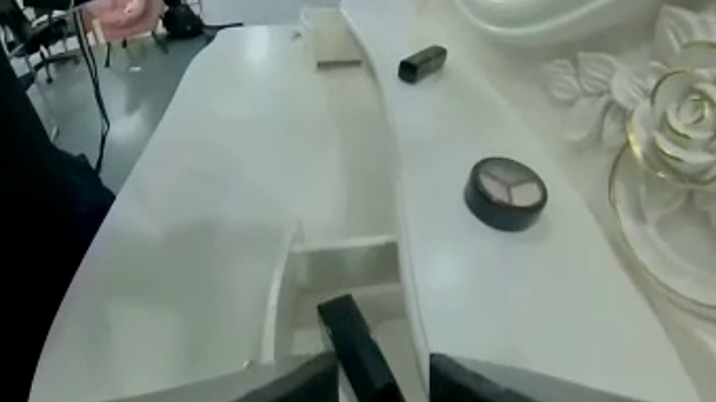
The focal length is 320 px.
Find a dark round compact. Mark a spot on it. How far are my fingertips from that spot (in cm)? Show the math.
Where the fingertips would meet: at (368, 353), depth ≈ 10.7 cm
Dark round compact: at (504, 192), depth ≈ 18.0 cm
Ahead = object depth − fingertip depth = 18.0 − 10.7 = 7.3 cm
Right of the fingertips ≈ 7.5 cm
Down from the fingertips ≈ -6.0 cm
Distance = √(ahead² + right² + down²) = √(7.3² + 7.5² + (-6.0)²) = 12.1 cm
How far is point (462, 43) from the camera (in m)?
0.359
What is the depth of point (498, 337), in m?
0.141
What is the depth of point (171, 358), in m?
0.178
